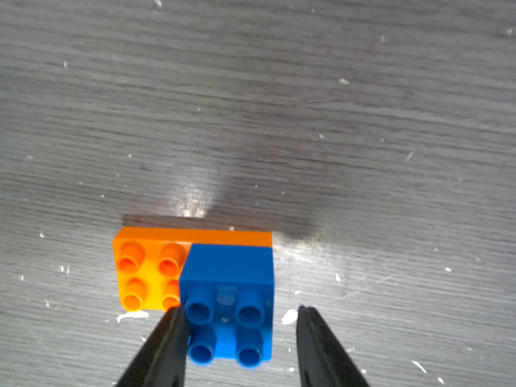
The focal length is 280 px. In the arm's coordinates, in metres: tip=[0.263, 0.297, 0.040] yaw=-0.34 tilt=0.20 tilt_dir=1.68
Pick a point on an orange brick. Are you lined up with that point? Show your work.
Orange brick: pixel (150, 252)
Going straight down, the gripper lands at: (254, 319)
Gap right in the image ≈ -0.041 m
Gap up in the image ≈ 0.012 m
Image right, in the arm's axes = (cos(yaw), sin(yaw)) = (cos(-0.34), sin(-0.34)) = (0.943, -0.333)
Image up, in the arm's axes = (-sin(yaw), cos(yaw)) = (0.333, 0.943)
Move = gap right · image right + gap up · image up = -0.041 · (0.943, -0.333) + 0.012 · (0.333, 0.943) = (-0.035, 0.025) m
New position = tip + move = (0.263, 0.297) + (-0.035, 0.025) = (0.228, 0.322) m
Length of the move = √((-0.035)² + 0.025²) = 0.043 m
Lined up (within 0.02 m)? 0.043 ≥ 0.02, so no
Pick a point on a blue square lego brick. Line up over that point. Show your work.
Blue square lego brick: pixel (226, 276)
Going straight down, the gripper lands at: (254, 319)
Gap right in the image ≈ -0.009 m
Gap up in the image ≈ 0.018 m
Image right, in the arm's axes = (cos(yaw), sin(yaw)) = (cos(-0.34), sin(-0.34)) = (0.943, -0.333)
Image up, in the arm's axes = (-sin(yaw), cos(yaw)) = (0.333, 0.943)
Move = gap right · image right + gap up · image up = -0.009 · (0.943, -0.333) + 0.018 · (0.333, 0.943) = (-0.002, 0.020) m
New position = tip + move = (0.263, 0.297) + (-0.002, 0.020) = (0.261, 0.317) m
Length of the move = √((-0.002)² + 0.020²) = 0.02010 m
Already lined up (within 0.02 m)? 0.02010 ≥ 0.02, so no
